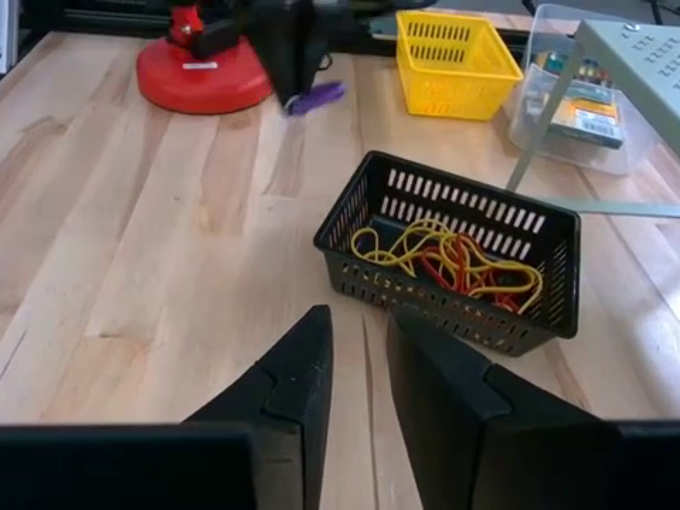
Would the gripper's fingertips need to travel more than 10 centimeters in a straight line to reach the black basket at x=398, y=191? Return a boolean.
true
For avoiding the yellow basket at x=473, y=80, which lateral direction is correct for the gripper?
left
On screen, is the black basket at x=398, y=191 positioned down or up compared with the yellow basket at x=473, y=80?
down
